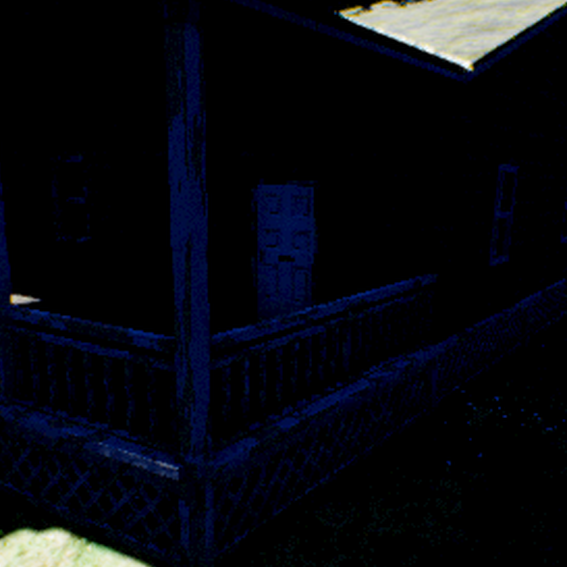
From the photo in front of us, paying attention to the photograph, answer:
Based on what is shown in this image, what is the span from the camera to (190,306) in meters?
5.03

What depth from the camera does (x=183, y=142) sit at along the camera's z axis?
4.86 m

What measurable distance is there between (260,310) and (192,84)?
6.48 m

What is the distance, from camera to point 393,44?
604 centimetres

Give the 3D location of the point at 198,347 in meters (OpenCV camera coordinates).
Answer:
(-0.65, 0.52, 5.12)

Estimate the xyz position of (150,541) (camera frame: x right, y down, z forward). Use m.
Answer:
(-1.20, 2.35, 5.78)

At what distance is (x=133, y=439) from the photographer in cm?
567

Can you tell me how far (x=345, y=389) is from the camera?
7253mm

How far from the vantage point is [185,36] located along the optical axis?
187 inches

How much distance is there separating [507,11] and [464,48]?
281cm

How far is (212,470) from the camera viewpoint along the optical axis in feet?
17.2

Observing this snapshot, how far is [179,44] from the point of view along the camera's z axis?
188 inches

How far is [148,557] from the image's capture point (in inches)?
227

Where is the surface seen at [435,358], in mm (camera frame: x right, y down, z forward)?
(2169, 1109, 9351)

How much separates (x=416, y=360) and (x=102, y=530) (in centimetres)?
439
